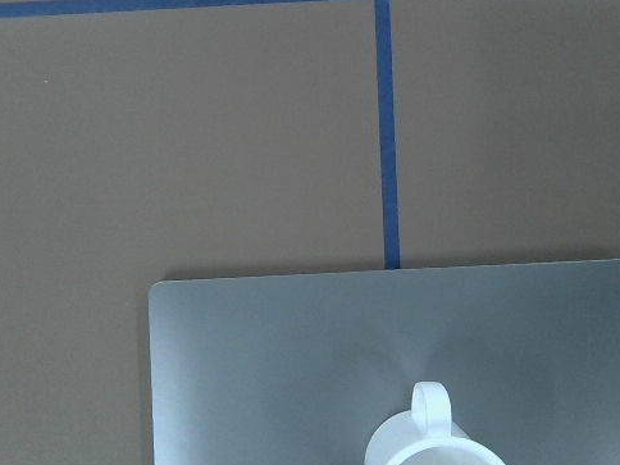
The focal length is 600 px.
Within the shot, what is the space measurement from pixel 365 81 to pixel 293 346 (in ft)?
0.578

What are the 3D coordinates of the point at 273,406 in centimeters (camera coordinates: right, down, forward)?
(-2.3, 11.0, 37.7)

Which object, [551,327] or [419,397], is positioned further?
[551,327]

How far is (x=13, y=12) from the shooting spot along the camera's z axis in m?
0.380

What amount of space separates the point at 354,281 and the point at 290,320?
1.87 inches

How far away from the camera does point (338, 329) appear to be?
14.90 inches

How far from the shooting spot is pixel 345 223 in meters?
0.387

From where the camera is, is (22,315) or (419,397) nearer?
(419,397)

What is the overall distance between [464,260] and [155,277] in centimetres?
19.9

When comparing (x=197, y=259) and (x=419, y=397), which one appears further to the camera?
(x=197, y=259)

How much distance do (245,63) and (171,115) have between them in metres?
0.059

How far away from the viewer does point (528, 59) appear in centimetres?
38.9

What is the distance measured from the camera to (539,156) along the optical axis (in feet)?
1.277

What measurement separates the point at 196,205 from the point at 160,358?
10.0 centimetres

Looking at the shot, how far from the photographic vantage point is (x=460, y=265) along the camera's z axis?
388 mm

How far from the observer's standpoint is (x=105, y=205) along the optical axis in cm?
38.2

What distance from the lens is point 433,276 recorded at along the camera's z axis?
38.0cm

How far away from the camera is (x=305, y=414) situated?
0.378 meters

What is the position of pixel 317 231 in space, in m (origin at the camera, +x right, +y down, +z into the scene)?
(0.004, -0.001, 0.386)

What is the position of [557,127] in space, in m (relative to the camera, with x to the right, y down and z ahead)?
(0.159, -0.068, 0.389)

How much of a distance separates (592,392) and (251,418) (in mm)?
213
